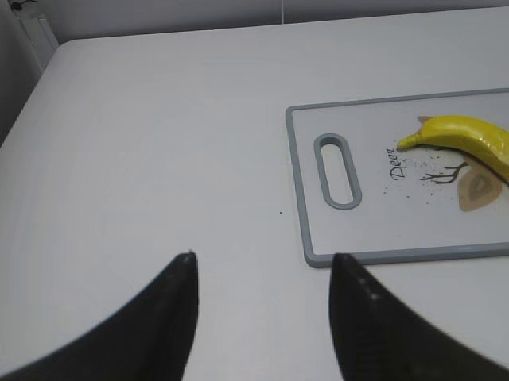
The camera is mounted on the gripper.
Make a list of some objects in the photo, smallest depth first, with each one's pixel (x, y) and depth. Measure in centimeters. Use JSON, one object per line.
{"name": "white cutting board", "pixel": [401, 215], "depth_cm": 39.0}
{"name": "yellow banana", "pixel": [487, 141], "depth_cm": 40.5}

